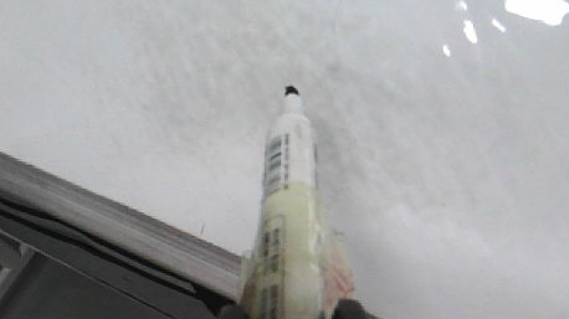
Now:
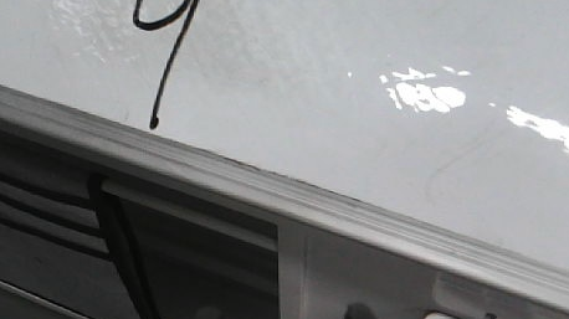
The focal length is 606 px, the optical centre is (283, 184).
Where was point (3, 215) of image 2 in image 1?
[85, 246]
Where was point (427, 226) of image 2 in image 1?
out of view
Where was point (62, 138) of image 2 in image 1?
[127, 248]
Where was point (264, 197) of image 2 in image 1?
out of view
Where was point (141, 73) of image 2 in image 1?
[218, 181]
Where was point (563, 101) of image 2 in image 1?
out of view
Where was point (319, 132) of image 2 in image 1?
[462, 285]
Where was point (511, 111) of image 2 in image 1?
out of view
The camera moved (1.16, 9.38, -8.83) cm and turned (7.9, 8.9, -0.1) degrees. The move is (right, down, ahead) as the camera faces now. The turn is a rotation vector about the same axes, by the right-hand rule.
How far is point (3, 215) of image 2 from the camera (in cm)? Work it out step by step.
Same point in image 1: (85, 246)
Lens distortion: small
With the camera's turn undone = (85, 246) rotated by (-7.9, -8.9, 0.1) degrees = (-33, 339)
Shift in y = 339 − 215 = 124 px
Pixels from centre = 339 − 184 = 155 px
Depth = (focal length × move down − pixels from centre × move ahead) / shift = (606 × 9.38 − 155 × (-8.83)) / 124 = (5684.28 − (-1368.65)) / 124 = 7052.93 / 124 = 56.9 cm
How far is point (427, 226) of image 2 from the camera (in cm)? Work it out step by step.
Same point in image 1: out of view, so can't triangulate
Depth ≈ 30.0 cm
